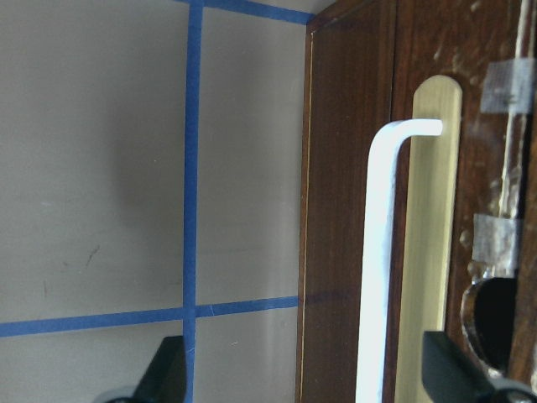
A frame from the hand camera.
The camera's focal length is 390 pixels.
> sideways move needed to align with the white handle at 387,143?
Right 40 millimetres.
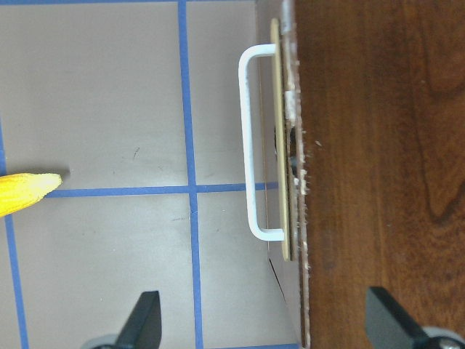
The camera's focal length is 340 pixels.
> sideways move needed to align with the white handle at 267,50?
Right 13 millimetres.
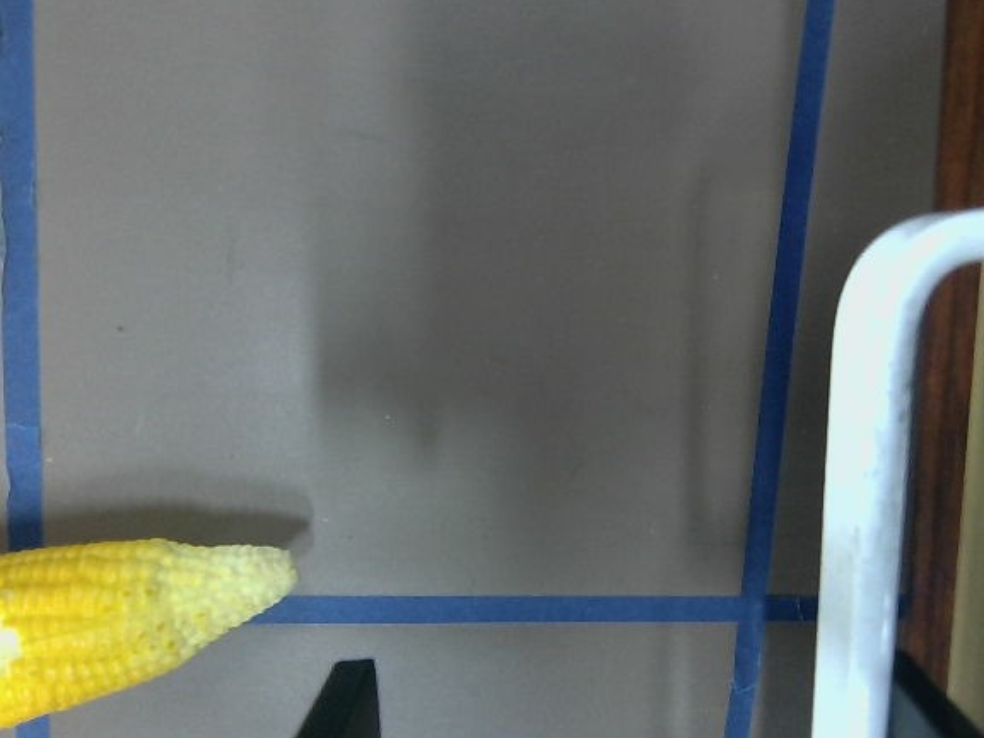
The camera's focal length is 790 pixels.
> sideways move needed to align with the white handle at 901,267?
Right 58 millimetres.
